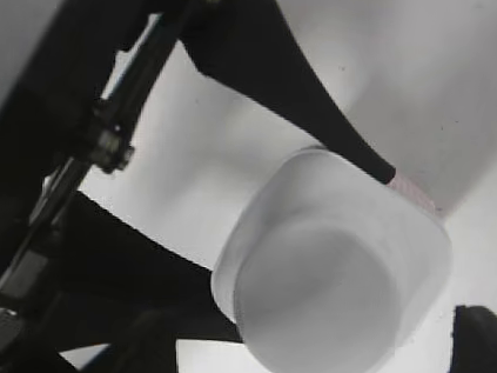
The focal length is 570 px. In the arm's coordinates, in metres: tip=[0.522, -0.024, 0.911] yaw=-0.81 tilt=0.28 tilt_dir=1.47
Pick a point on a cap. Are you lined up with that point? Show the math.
Cap: pixel (316, 302)
Where the gripper would land: (326, 326)
Offset right in the picture ≈ -0.003 m
Offset up in the picture ≈ 0.006 m
Picture right, in the arm's axes = (cos(yaw), sin(yaw)) = (cos(-0.81), sin(-0.81)) = (0.689, -0.724)
Picture up, in the arm's axes = (-sin(yaw), cos(yaw)) = (0.724, 0.689)
Move = offset right · picture right + offset up · picture up = -0.003 · (0.689, -0.724) + 0.006 · (0.724, 0.689) = (0.002, 0.006) m
New position = tip + move = (0.522, -0.024) + (0.002, 0.006) = (0.524, -0.018) m
Length of the move = √(0.002² + 0.006²) = 0.006 m
Lined up (within 0.02 m)? 0.006 < 0.02, so yes
